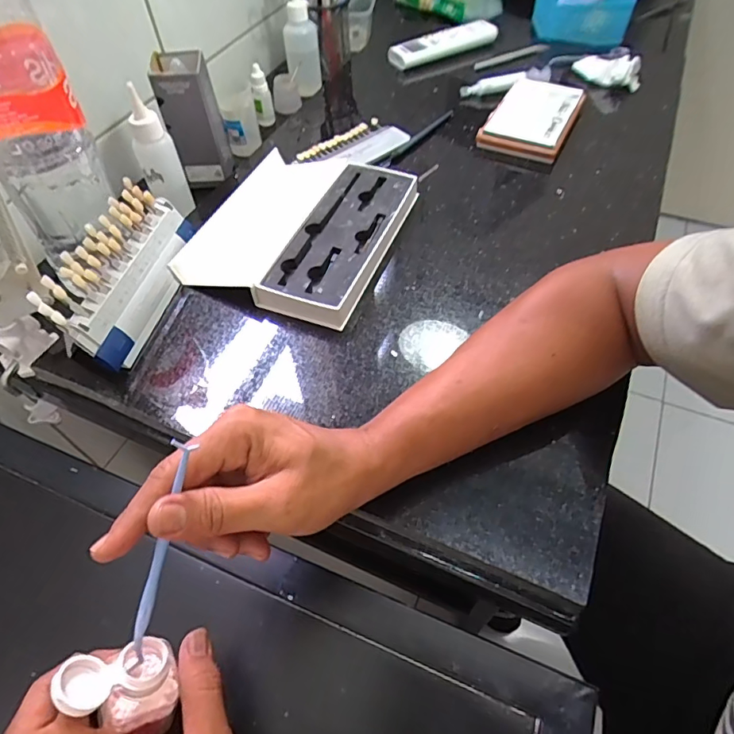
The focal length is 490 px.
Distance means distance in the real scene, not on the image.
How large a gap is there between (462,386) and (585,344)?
0.295ft

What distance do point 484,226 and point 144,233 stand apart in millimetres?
330

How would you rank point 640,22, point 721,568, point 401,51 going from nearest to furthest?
1. point 721,568
2. point 401,51
3. point 640,22

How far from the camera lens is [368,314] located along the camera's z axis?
45.0 centimetres

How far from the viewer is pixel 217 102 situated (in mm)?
580

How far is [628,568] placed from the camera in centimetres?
50.6

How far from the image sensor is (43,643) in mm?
369

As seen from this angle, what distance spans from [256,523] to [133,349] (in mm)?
238

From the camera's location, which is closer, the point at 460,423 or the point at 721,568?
the point at 460,423

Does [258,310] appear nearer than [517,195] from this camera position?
Yes

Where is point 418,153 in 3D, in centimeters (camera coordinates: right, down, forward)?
(6.2, -25.6, 59.4)

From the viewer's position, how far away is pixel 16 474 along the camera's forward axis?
0.444 m

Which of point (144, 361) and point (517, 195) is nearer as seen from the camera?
point (144, 361)

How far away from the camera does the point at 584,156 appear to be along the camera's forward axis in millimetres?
561

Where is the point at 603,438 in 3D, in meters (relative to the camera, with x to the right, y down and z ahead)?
(0.174, 0.052, 0.364)

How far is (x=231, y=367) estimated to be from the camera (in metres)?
0.732

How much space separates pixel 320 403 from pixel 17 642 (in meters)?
0.286

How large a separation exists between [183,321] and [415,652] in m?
0.334

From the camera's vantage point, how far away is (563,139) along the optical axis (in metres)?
0.555

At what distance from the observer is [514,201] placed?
53.0cm

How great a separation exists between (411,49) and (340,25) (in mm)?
107

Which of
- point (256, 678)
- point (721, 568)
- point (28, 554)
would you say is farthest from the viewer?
point (721, 568)

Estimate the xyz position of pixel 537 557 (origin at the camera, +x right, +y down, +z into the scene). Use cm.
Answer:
(11.1, 12.4, 32.1)
